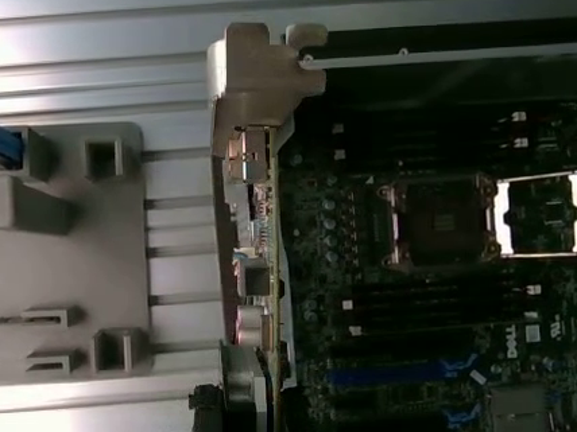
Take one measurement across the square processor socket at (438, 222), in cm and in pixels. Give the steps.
Real size ≈ 8.1 cm
Edge pixels: (392, 226), (493, 219)
Apparent size = √((493 - 392)² + (226 - 219)²) = 101 px
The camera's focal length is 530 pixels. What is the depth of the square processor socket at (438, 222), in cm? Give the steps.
Distance from the camera = focal length · real size / apparent size = 530 · 8.1 / 101 = 42.5 cm
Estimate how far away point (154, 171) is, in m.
0.439
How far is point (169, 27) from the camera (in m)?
0.438
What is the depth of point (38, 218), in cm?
34.4
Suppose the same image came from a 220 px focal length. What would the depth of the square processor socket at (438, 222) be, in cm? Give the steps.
Distance from the camera = focal length · real size / apparent size = 220 · 8.1 / 101 = 17.6 cm
